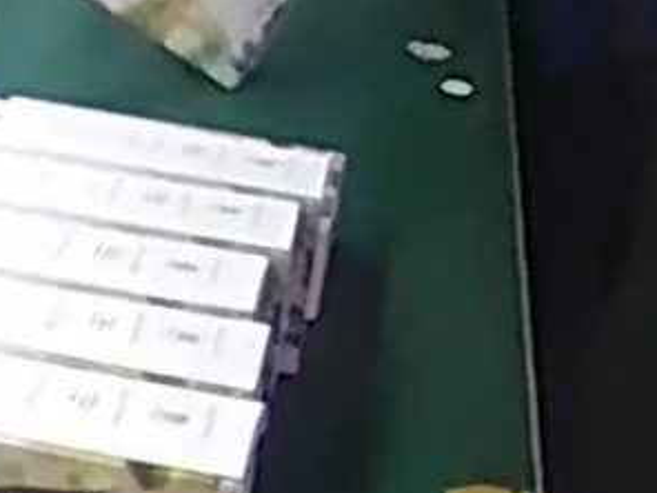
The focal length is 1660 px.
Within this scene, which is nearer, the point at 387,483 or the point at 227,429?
the point at 227,429

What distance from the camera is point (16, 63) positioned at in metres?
1.091

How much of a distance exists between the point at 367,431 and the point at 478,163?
0.319m

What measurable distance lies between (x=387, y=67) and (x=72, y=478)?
0.631m

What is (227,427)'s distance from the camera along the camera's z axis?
59.9 centimetres

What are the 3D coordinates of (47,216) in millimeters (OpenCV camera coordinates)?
(-121, -13, 718)

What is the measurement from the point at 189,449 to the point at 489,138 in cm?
54.0

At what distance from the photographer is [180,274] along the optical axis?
0.697 meters

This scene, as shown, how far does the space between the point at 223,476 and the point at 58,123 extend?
27.1 centimetres

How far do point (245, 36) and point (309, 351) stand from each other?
1.073ft

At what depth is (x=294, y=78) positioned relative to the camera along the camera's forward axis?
1.120m

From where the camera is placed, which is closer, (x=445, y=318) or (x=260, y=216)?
(x=260, y=216)

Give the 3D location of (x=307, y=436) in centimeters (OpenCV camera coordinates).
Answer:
(-0.9, 8.4, 73.8)

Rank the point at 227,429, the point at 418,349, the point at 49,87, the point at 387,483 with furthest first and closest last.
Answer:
the point at 49,87 → the point at 418,349 → the point at 387,483 → the point at 227,429

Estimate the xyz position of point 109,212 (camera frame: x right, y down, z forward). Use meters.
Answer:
(-0.096, -0.015, 0.730)

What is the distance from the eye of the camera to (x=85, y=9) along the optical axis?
42.71 inches

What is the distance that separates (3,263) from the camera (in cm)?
67.9

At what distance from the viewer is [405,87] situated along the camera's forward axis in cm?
115.0

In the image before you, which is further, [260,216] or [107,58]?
[107,58]

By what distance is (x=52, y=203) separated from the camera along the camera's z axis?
2.395 feet

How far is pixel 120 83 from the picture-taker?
1.098 metres

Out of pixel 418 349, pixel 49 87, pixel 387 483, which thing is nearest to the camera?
pixel 387 483

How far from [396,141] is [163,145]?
0.308 metres
